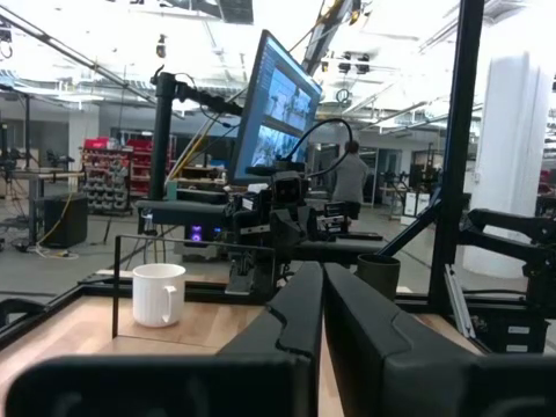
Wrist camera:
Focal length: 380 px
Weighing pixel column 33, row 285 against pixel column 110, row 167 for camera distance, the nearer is pixel column 33, row 285.
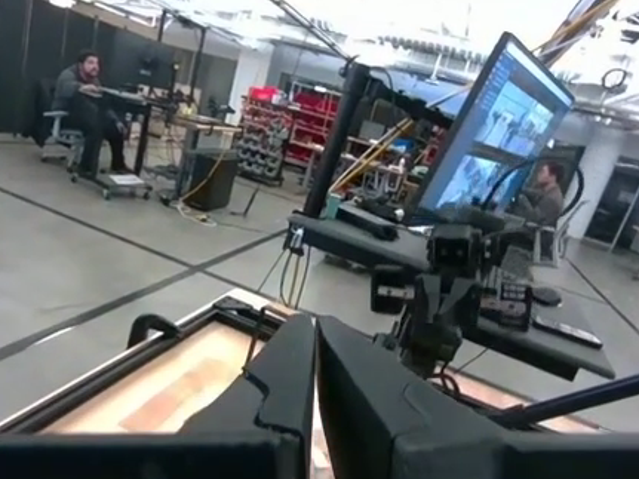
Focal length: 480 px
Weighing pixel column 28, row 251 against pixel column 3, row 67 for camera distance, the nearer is pixel column 28, row 251.
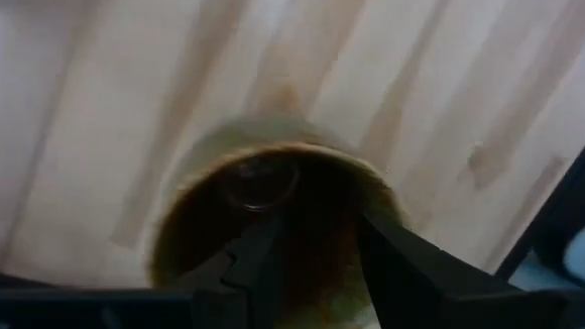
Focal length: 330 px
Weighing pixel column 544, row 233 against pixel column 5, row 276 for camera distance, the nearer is pixel column 5, row 276.
